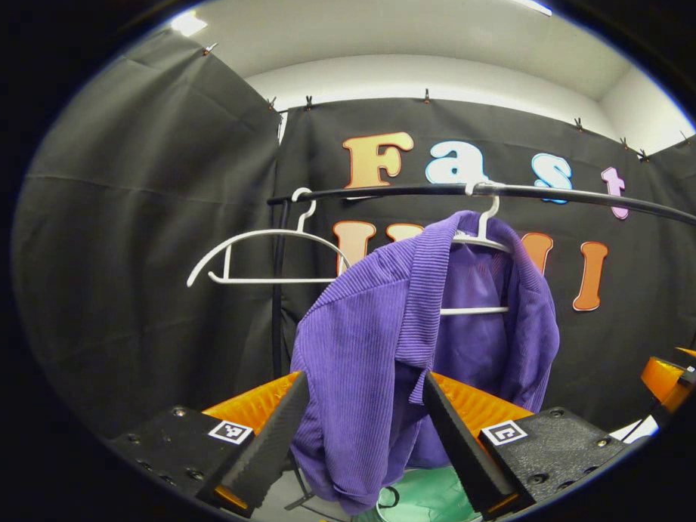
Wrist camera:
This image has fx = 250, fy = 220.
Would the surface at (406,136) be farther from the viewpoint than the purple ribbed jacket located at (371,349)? Yes
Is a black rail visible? Yes
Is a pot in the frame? No
